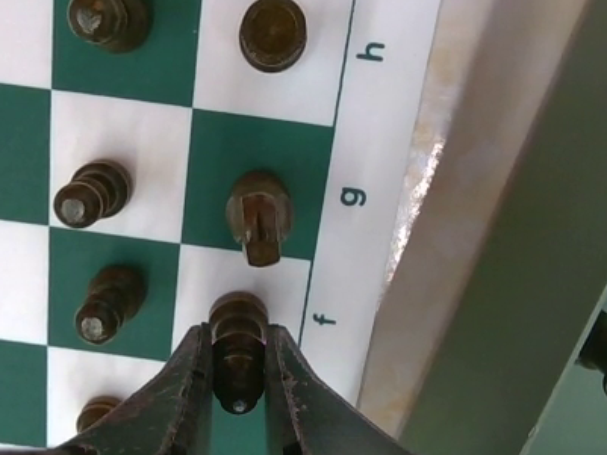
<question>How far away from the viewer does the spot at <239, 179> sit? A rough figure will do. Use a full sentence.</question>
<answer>Seen from the camera, the spot at <239, 179> lies at a depth of 16 cm.</answer>
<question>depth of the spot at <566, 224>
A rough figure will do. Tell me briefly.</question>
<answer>The scene depth at the spot at <566, 224> is 13 cm.</answer>
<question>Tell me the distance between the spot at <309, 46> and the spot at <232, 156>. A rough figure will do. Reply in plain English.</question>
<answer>Straight-line distance, the spot at <309, 46> to the spot at <232, 156>: 3 cm.</answer>
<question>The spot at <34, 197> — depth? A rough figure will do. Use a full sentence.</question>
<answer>The distance from the camera to the spot at <34, 197> is 16 cm.</answer>
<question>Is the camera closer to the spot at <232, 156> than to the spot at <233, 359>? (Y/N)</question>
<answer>N</answer>
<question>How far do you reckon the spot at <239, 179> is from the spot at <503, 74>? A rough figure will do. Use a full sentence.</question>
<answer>From the spot at <239, 179> to the spot at <503, 74> it is 7 cm.</answer>
